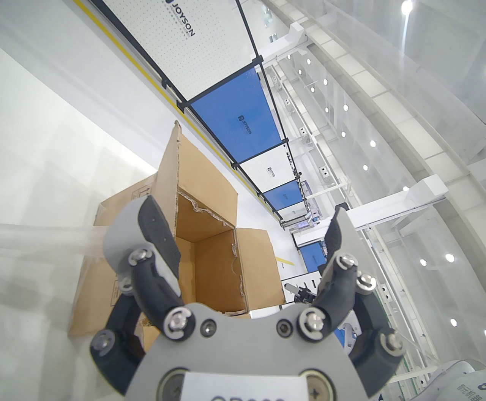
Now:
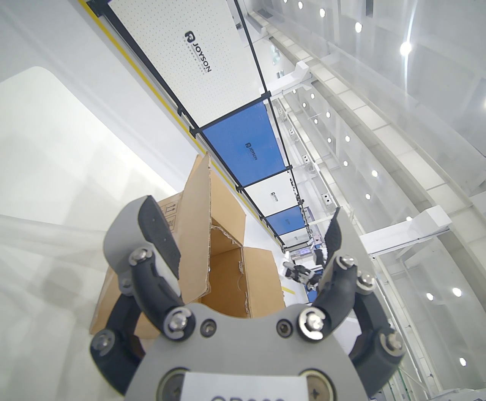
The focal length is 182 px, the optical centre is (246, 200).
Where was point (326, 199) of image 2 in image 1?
[324, 172]
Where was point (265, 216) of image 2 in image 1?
[262, 192]
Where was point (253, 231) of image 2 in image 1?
[250, 208]
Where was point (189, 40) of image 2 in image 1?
[168, 1]
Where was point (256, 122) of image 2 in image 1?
[249, 92]
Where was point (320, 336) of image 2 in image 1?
on the gripper
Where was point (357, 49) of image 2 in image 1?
[355, 8]
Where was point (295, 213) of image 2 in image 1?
[292, 188]
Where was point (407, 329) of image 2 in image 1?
[401, 293]
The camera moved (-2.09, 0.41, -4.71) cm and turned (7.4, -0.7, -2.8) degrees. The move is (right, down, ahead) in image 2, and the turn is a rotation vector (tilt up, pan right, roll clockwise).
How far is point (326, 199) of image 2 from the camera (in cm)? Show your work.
Same point in image 1: (324, 172)
Lens distortion: small
With the camera's turn undone = (324, 172) rotated by (-7.4, 0.7, 2.8) degrees = (327, 199)
Parallax in x = 327 − 326 = 1 px, too small to triangulate
Depth by eye ≈ 650.8 cm
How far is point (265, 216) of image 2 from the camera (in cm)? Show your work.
Same point in image 1: (262, 192)
Lens distortion: small
With the camera's turn undone = (262, 192) rotated by (-7.4, 0.7, 2.8) degrees = (264, 216)
Parallax in x = 264 − 265 = -1 px, too small to triangulate
Depth by eye ≈ 463.6 cm
